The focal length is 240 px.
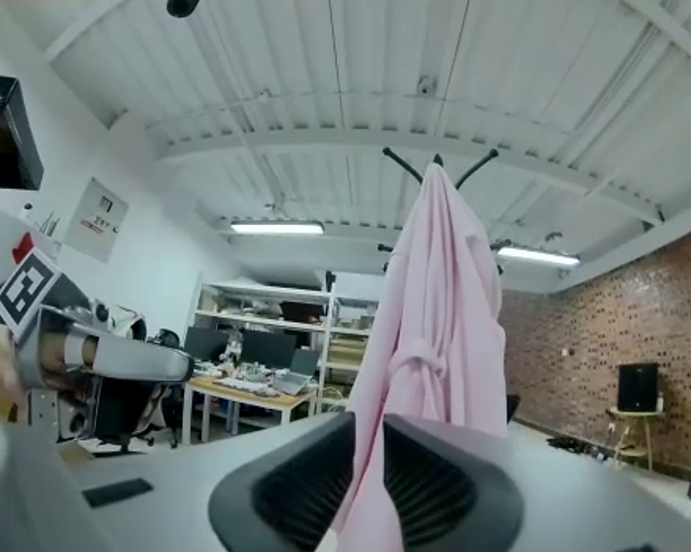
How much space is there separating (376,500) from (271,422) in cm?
296.8

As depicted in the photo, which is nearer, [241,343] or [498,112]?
[498,112]

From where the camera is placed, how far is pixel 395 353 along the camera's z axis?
0.28m

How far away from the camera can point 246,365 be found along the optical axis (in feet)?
7.37

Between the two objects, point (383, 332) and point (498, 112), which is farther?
point (498, 112)

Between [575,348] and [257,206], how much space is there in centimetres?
497.4

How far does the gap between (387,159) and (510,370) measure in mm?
4436

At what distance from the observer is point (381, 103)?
1519mm

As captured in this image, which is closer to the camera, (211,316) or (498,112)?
(498,112)

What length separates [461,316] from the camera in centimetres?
26.4

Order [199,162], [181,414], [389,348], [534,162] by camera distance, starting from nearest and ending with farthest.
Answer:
[389,348] → [534,162] → [181,414] → [199,162]

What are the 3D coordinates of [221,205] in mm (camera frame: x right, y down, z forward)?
(-1726, -999, 3115)

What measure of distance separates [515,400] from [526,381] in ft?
10.18

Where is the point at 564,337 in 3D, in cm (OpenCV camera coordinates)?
(339.0, 89.0, 273.9)

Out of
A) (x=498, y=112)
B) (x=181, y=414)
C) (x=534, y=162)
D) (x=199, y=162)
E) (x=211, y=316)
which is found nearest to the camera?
(x=498, y=112)

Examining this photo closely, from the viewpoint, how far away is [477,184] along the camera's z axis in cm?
205.1

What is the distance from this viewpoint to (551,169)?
151.6cm

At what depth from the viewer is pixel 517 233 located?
259.0cm

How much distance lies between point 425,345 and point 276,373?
226.2cm

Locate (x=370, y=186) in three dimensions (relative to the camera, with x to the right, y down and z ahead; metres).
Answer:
(0.252, -0.940, 2.415)

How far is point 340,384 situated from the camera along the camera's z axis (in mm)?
2575

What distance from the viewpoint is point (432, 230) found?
32.4 centimetres

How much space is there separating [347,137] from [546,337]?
13.723ft
